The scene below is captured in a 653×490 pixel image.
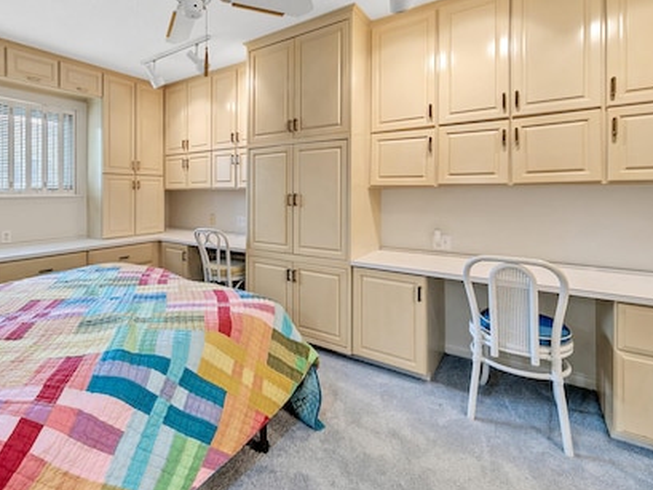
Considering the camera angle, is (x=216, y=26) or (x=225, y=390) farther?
(x=216, y=26)

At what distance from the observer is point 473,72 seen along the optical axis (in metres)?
2.94

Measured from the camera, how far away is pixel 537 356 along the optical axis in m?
2.34

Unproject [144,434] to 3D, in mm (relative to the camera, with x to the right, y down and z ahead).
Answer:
(-622, 648, 1312)

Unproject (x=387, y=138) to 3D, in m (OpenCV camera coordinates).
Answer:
(0.42, -0.80, 3.24)

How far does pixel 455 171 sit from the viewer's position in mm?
3028

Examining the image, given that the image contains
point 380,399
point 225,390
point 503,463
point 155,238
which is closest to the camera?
point 225,390

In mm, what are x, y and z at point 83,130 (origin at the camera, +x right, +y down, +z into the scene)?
(-2569, -1215, 4014)

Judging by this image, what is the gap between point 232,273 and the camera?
3.72 metres

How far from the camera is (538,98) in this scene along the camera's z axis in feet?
9.06

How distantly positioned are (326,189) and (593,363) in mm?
2102

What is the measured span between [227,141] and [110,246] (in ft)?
5.17

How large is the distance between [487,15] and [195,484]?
10.2 ft

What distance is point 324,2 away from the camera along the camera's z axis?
294cm

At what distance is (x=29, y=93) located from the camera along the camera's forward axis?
3514mm

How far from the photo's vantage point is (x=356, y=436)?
2.29 m

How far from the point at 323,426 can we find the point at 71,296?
1554 mm

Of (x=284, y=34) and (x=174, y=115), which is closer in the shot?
(x=284, y=34)

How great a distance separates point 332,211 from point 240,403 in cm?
177

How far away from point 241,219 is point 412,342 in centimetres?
236

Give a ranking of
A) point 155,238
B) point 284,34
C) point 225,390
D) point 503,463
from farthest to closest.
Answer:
1. point 155,238
2. point 284,34
3. point 503,463
4. point 225,390

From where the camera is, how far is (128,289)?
7.02 ft

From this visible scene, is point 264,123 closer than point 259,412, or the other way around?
point 259,412
